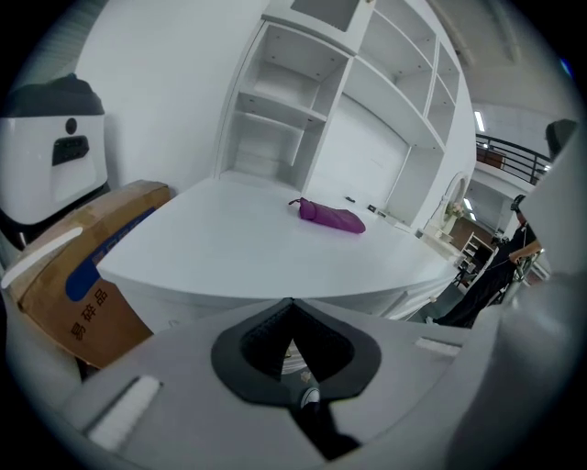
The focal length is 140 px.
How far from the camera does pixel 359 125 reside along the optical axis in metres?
0.545

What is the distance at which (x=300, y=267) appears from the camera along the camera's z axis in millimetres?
148

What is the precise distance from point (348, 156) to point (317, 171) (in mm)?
186

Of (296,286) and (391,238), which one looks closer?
(296,286)

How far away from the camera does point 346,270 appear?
170 millimetres

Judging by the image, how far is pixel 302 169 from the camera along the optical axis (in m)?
0.459

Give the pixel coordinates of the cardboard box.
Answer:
(83, 275)

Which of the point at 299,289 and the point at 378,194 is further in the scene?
the point at 378,194

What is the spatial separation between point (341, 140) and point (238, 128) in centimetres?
46.4

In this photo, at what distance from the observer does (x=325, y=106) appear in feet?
1.133

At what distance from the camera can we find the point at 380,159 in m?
0.661

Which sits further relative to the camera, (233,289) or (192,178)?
(192,178)

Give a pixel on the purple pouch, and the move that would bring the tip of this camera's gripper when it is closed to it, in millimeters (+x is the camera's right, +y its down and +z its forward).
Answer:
(332,217), offset (74, -86, 170)

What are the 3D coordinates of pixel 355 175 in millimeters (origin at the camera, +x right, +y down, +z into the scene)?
(341, -311, 687)

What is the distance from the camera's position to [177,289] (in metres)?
0.080

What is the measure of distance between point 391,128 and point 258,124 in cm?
70.9

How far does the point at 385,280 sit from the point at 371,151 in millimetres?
741

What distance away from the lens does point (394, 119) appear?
0.474 m

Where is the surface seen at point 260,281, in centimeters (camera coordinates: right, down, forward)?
(-2.8, 4.3, 11.6)
